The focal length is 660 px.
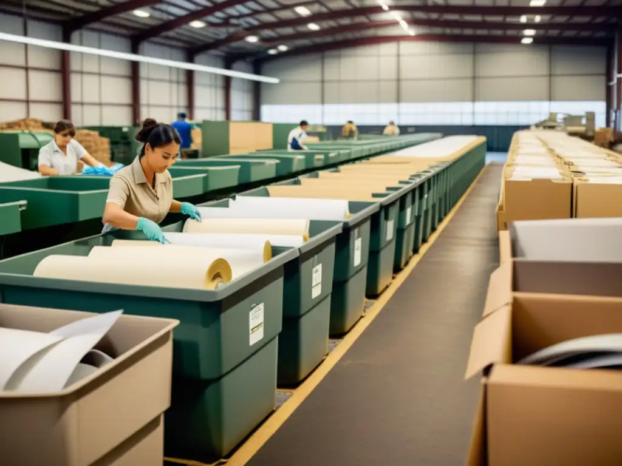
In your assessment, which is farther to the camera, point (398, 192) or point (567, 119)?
point (567, 119)

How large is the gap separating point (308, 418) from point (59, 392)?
5.22 feet

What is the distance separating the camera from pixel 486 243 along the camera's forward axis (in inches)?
297

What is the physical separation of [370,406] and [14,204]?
7.05ft

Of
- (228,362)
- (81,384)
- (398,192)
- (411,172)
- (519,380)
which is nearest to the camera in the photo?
(519,380)

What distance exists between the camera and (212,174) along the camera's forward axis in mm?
5438

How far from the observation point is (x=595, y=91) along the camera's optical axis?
24.5 m

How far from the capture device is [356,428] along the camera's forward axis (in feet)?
9.01

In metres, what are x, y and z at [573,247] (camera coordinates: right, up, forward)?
(0.88, -0.05, 2.21)

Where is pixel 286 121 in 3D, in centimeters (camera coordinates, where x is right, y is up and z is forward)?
(-108, 491, 2884)

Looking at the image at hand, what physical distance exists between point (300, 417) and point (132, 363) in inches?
52.3

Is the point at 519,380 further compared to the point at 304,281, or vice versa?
the point at 304,281

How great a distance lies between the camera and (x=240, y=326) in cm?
229

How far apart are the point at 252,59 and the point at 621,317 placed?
2894 cm

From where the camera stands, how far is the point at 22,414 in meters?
1.44

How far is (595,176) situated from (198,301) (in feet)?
8.30

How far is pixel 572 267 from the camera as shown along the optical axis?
5.65ft

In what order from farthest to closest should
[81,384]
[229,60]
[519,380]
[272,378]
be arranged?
1. [229,60]
2. [272,378]
3. [81,384]
4. [519,380]

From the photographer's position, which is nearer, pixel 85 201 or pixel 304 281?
pixel 304 281

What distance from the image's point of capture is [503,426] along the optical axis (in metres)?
1.02

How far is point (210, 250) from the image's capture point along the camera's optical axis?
2488mm

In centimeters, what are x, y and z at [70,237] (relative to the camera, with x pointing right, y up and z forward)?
(-149, -3, 409)

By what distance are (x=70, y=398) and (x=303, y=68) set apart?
91.5ft
